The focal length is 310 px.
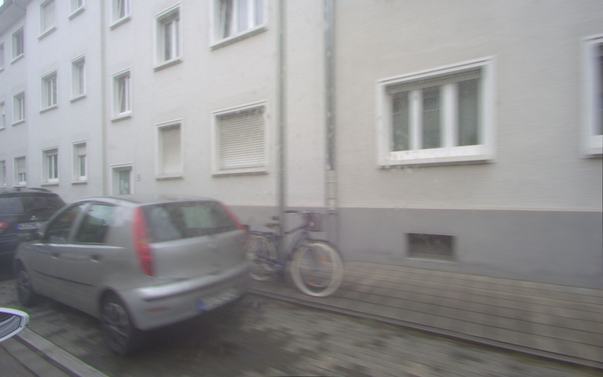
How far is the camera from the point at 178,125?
29.2 feet

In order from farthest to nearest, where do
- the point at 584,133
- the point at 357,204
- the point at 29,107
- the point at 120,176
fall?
the point at 29,107 → the point at 120,176 → the point at 357,204 → the point at 584,133

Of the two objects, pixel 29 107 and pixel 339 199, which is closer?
pixel 339 199

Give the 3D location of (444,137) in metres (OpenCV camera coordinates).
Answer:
(2.59, -0.99, 5.61)

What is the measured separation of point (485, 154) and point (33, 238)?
6.61 metres

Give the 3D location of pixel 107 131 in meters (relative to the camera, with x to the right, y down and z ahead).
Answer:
(-6.89, -2.16, 10.95)

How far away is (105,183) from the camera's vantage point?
430 inches

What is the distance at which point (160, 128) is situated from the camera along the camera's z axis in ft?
30.3

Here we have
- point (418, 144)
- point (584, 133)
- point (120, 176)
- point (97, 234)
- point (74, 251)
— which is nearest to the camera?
point (74, 251)

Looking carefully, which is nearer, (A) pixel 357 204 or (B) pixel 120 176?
(A) pixel 357 204

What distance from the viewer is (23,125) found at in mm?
15425

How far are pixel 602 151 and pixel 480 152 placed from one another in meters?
1.45

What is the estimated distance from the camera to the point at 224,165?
7906 mm

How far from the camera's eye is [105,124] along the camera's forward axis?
1092 centimetres

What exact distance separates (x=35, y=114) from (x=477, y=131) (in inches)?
697

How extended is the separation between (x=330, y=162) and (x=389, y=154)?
1.15m

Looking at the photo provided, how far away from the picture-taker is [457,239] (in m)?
5.01

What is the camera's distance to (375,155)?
583 centimetres

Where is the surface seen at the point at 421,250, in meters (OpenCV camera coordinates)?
(2.15, 0.96, 5.53)

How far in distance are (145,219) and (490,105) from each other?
514cm

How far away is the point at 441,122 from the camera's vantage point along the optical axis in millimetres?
5646

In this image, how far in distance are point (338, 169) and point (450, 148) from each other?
6.80ft

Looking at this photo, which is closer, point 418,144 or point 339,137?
point 418,144
